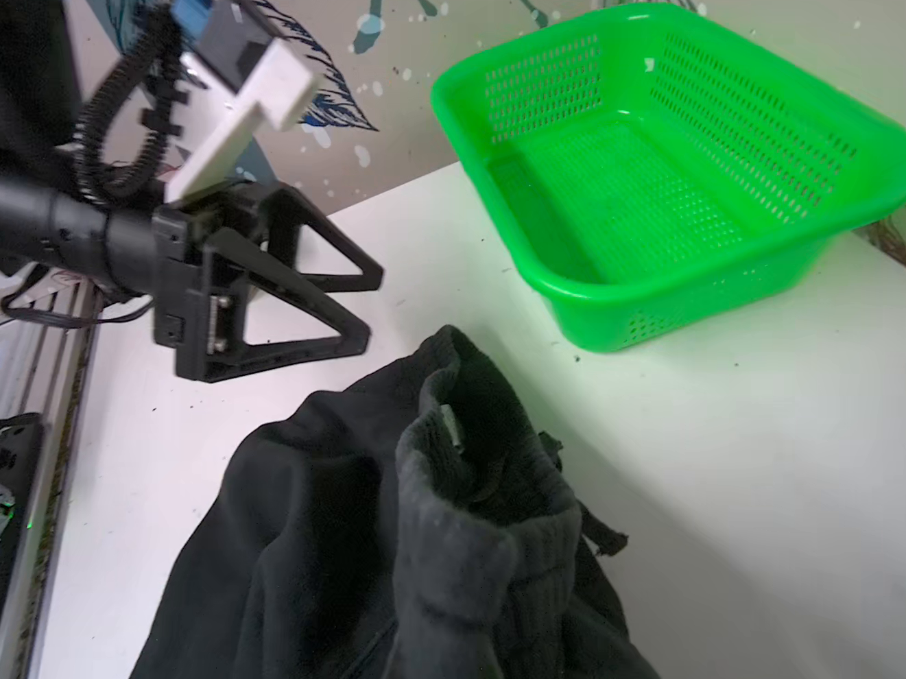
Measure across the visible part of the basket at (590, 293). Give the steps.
Actual span ≈ 27.0 cm
Opposite edges: (497, 230), (826, 83)
Span in pixels = √((826 − 497)² + (230 − 83)²) = 360 px
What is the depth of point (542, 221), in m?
0.47
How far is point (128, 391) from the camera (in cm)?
46.3
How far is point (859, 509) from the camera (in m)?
0.27
